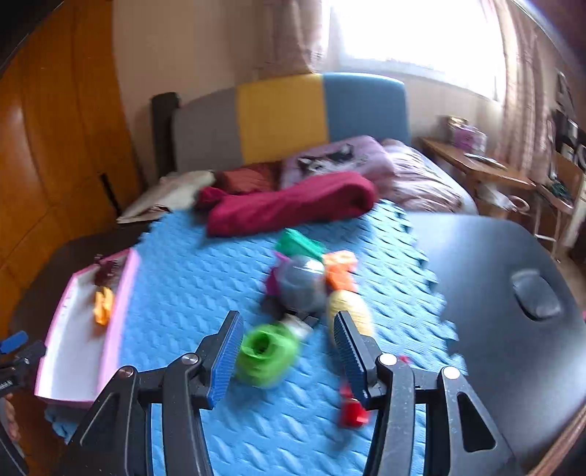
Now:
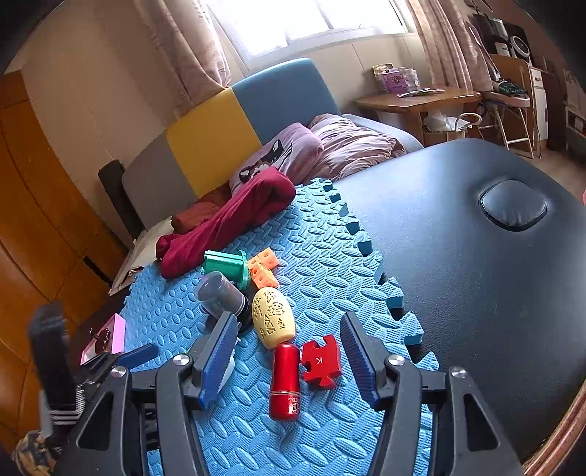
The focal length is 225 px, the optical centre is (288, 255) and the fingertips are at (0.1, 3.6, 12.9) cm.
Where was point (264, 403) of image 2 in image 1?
[326, 408]
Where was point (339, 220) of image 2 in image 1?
[413, 253]
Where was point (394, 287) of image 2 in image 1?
[452, 331]
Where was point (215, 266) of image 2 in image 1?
[299, 250]
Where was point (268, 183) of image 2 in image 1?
[359, 188]
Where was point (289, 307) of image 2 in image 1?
[369, 319]
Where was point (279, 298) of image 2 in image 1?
[361, 307]
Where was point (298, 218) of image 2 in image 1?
[372, 233]
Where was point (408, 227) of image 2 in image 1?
[460, 281]
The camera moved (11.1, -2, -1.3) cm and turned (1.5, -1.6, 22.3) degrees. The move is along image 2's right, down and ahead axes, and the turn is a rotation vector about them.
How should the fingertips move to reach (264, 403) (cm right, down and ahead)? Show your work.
Same point in image 1: (326, 408)
Lens distortion: too large to triangulate
Depth by eye: about 17.7 cm
Right of the camera: about -2.2 cm
Down from the camera: about 13.9 cm
From the fingertips = (right, down, depth) - fingertips = (-2.2, 13.9, 17.7) - (0.1, 3.6, 12.9) = (-2.3, 10.3, 4.8) cm
Would closing now pinch that exact spot? no
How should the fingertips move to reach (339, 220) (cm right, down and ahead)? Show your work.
Same point in image 1: (413, 253)
Lens distortion: too large to triangulate
Depth by eye: about 32.2 cm
Right of the camera: about 7.6 cm
Down from the camera: about -5.1 cm
From the fingertips = (right, down, depth) - fingertips = (7.6, -5.1, 32.2) - (0.1, 3.6, 12.9) = (7.5, -8.7, 19.3) cm
Would closing now pinch that exact spot? no
